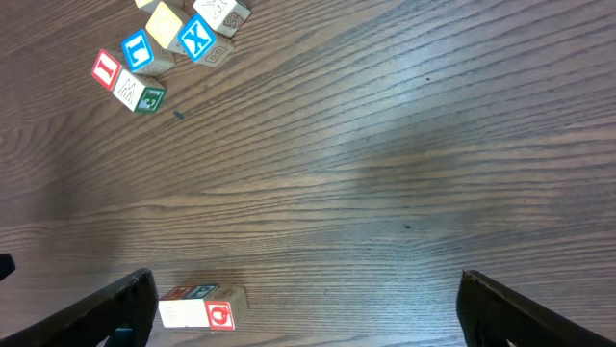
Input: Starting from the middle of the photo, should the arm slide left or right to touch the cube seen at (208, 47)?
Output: left
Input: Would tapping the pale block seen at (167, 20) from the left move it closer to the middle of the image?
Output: yes
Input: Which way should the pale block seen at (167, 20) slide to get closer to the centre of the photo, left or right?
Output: right
